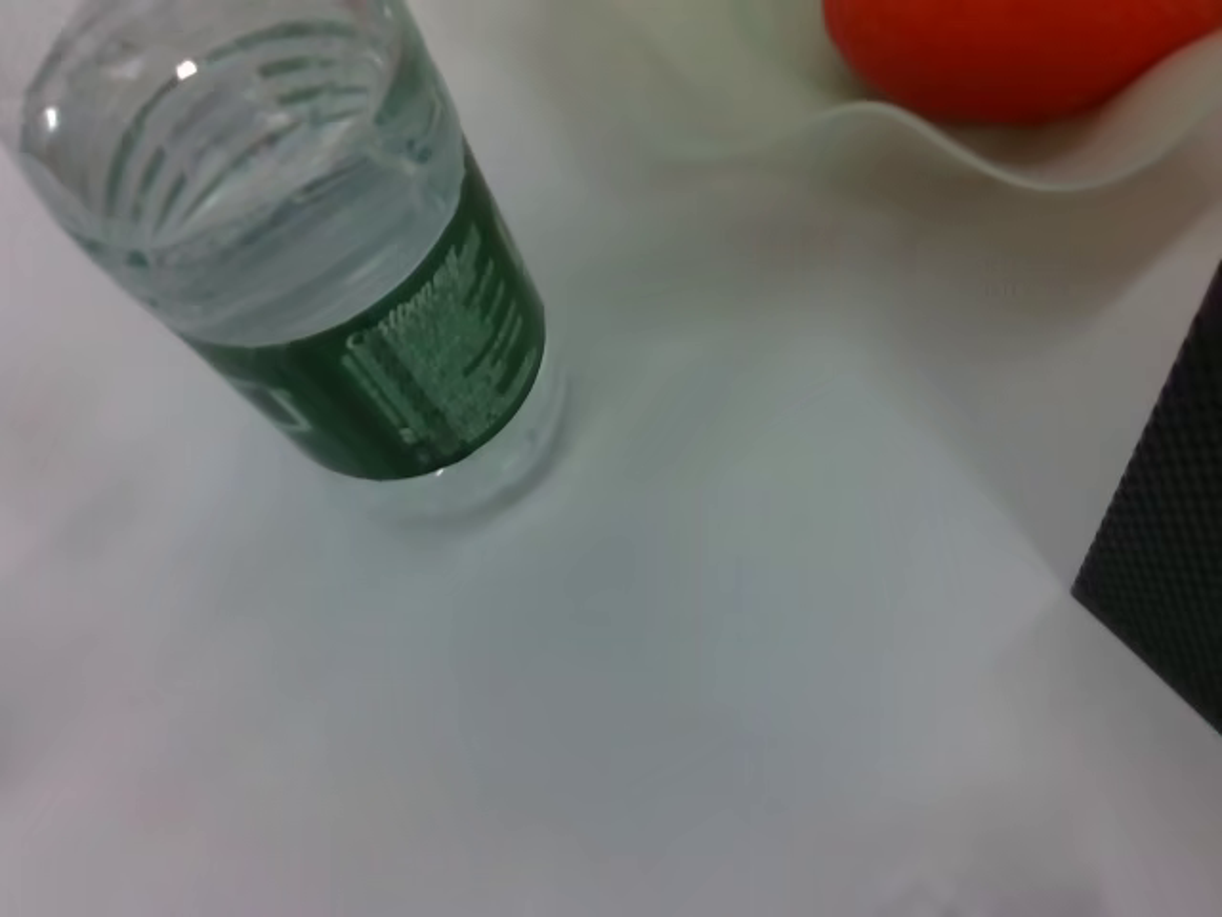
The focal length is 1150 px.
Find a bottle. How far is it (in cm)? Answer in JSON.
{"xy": [256, 161], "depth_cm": 16.2}
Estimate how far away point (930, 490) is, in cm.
23.6
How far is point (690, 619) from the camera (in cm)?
23.4
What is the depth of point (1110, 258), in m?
0.25
